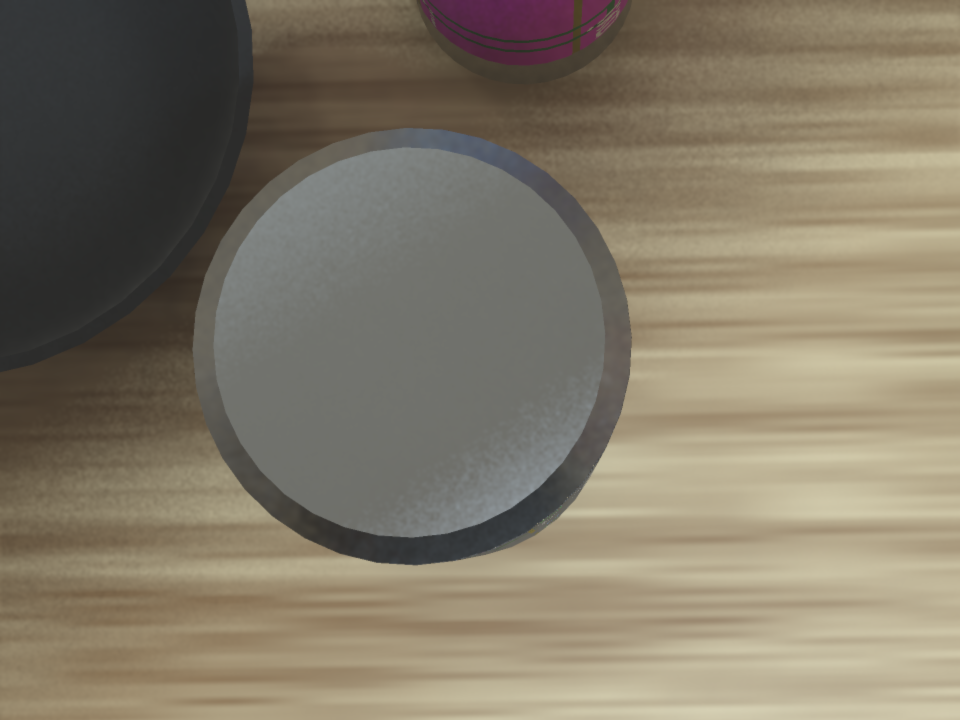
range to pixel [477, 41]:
34.2 centimetres.
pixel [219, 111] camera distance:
34.8 centimetres.
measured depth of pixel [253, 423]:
23.9 centimetres.
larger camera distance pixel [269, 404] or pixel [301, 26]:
Pixel [301, 26].
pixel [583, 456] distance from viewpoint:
23.8 centimetres.
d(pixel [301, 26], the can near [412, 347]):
15.5 centimetres.
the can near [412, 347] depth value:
23.9 centimetres.
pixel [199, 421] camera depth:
36.3 centimetres.
